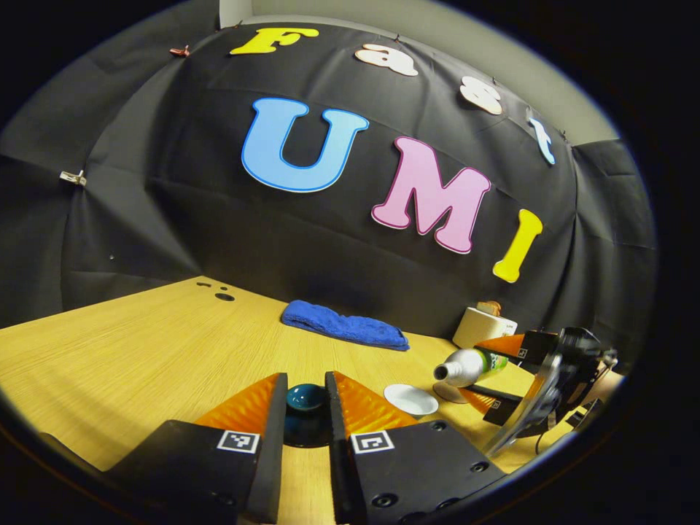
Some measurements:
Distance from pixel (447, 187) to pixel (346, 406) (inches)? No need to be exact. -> approx 30 inches
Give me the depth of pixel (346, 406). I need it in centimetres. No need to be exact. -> Looks like 9 centimetres.
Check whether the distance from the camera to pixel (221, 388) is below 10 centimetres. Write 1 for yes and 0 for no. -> 0
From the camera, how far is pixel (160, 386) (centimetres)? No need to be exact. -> It's roughly 15 centimetres from the lens.
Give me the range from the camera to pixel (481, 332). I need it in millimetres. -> Pixel (481, 332) sits about 694 millimetres away.
